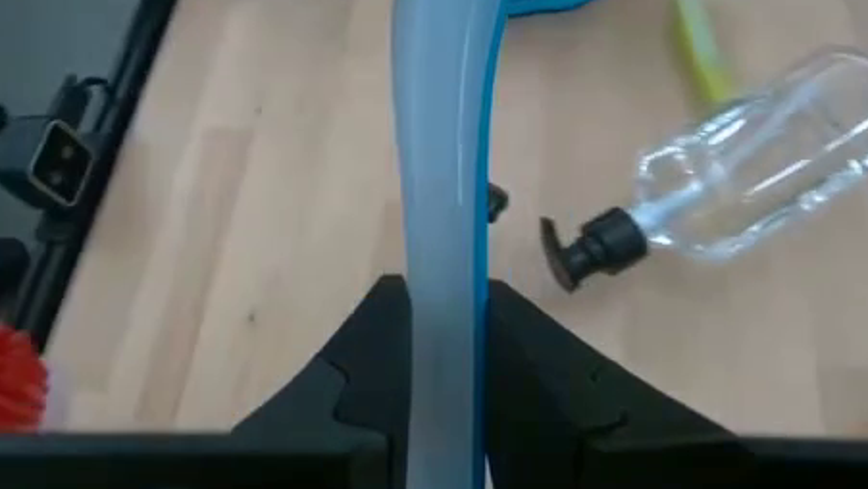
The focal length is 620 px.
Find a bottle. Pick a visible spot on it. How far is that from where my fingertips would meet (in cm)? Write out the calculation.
Where the fingertips would meet: at (443, 319), depth ≈ 10.9 cm
Bottle: at (790, 147), depth ≈ 32.0 cm
Forward = object depth - fingertip depth = 32.0 - 10.9 = 21.1 cm
Right of the fingertips ≈ 20.1 cm
Down from the fingertips ≈ -5.3 cm
Straight-line distance = sqrt(forward^2 + right^2 + down^2) = sqrt(21.1^2 + 20.1^2 + (-5.3)^2) = 29.6 cm
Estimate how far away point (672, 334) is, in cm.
33.2
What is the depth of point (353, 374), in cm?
6.9
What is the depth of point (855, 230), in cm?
34.5
